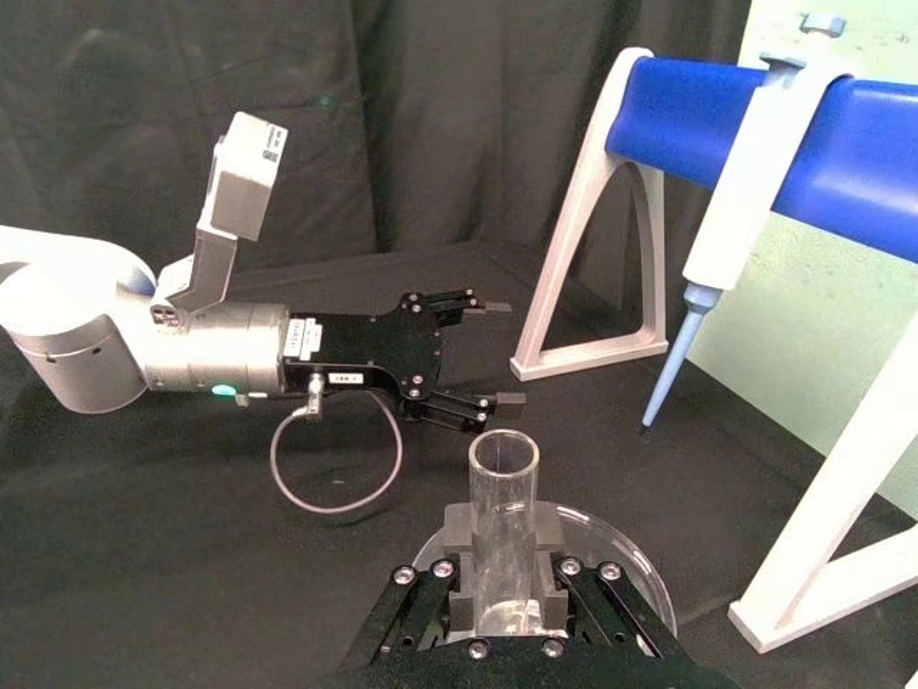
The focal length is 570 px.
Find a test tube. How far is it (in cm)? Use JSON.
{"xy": [502, 455], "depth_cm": 14.5}
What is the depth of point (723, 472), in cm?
43.1
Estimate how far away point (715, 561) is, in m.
0.363
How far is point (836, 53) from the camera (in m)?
0.647
